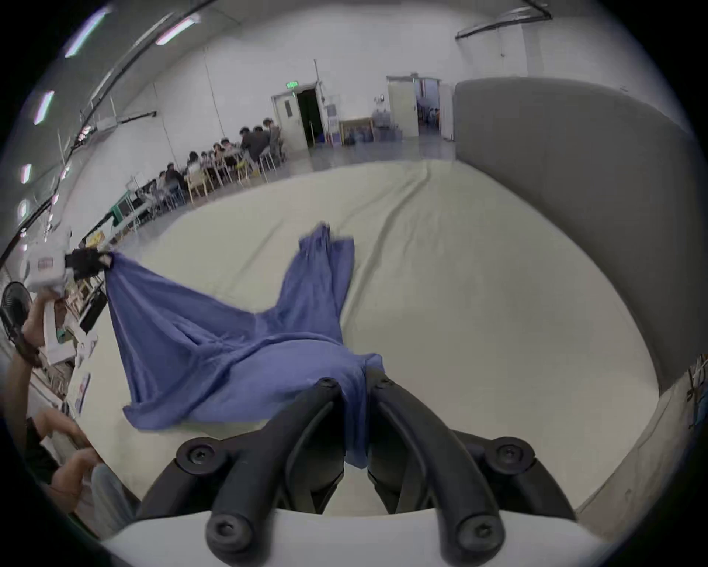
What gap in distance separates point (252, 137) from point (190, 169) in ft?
5.795

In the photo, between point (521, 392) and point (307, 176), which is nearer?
point (521, 392)

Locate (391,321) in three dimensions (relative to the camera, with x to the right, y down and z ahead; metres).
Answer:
(0.061, 0.061, 0.336)

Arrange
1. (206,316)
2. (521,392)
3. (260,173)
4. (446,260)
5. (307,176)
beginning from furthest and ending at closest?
(260,173)
(307,176)
(446,260)
(206,316)
(521,392)

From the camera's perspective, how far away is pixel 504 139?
1.912 ft

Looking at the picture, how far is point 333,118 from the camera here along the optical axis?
16.622 ft

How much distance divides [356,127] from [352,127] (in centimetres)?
12.0

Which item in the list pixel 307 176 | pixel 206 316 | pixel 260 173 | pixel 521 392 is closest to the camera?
pixel 521 392

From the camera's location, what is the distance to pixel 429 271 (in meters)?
0.406

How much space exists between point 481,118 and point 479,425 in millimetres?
1165

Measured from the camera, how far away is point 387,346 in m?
0.305

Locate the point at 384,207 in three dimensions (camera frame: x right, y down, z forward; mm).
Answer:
(97, -238, 623)

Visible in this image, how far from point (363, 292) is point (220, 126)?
326.34 inches

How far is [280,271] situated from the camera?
0.469 m

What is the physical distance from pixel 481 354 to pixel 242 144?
5229 mm

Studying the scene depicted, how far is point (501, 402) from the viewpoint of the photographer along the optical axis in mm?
210

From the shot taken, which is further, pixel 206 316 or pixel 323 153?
pixel 323 153

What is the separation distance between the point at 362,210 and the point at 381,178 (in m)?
0.335

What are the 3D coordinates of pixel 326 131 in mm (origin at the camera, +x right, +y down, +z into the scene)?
(-839, -4742, 5402)

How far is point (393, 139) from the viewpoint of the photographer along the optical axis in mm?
5055

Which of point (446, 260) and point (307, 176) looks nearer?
point (446, 260)

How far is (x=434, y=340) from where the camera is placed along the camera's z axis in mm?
300

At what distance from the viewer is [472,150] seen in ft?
2.785
